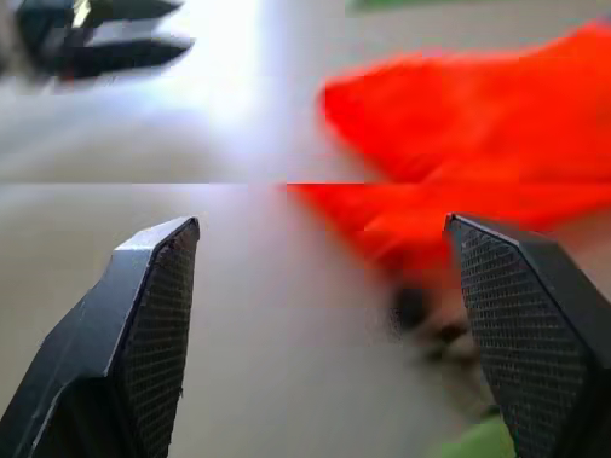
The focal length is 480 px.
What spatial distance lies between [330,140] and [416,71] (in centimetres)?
6.7

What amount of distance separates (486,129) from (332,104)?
0.09m

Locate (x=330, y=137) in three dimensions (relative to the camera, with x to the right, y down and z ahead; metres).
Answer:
(0.015, -0.057, 0.294)

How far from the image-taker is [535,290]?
0.234 feet

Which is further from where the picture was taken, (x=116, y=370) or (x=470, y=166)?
(x=470, y=166)

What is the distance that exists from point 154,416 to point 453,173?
18.8 centimetres

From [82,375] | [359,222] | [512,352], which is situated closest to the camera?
[82,375]

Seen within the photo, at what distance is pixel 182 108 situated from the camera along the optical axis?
1.196ft

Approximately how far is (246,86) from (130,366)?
34.2 centimetres

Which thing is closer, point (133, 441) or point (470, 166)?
point (133, 441)

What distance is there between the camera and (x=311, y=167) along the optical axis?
26.8 centimetres

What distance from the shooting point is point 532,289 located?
2.82 inches

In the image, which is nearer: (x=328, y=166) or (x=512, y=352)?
(x=512, y=352)

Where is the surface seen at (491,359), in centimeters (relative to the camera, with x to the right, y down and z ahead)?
(3.2, 2.3, 8.6)

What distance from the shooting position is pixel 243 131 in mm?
318

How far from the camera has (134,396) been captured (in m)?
0.06

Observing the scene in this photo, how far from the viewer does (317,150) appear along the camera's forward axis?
0.928 feet

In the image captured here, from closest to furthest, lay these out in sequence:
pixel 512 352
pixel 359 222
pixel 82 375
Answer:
pixel 82 375, pixel 512 352, pixel 359 222

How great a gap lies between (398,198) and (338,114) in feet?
0.29

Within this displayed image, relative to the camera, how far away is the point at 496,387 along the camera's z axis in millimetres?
84

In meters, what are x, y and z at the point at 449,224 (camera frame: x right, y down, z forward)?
(0.032, -0.001, 0.108)

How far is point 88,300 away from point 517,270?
65 mm

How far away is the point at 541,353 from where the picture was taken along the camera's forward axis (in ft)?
0.23
